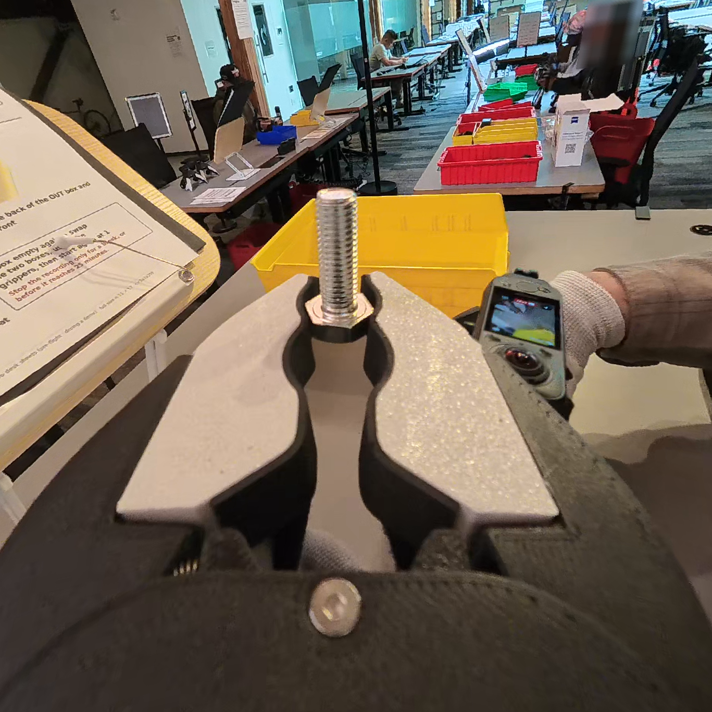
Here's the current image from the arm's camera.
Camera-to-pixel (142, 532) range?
6.2 centimeters
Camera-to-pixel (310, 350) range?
10.5 centimeters
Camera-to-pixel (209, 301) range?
65.2 centimeters
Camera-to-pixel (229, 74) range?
339.1 centimeters
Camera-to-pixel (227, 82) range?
349.0 centimeters
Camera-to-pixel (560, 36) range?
411.6 centimeters
